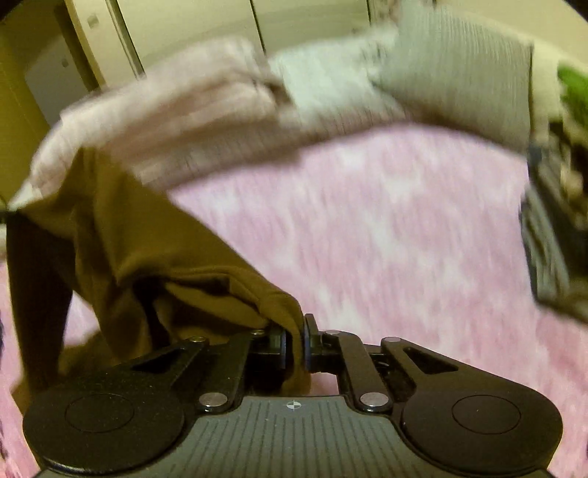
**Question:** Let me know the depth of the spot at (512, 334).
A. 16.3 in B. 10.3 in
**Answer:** B

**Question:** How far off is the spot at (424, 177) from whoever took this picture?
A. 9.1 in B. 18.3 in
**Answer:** B

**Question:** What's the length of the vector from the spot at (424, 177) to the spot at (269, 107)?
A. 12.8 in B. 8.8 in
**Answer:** A

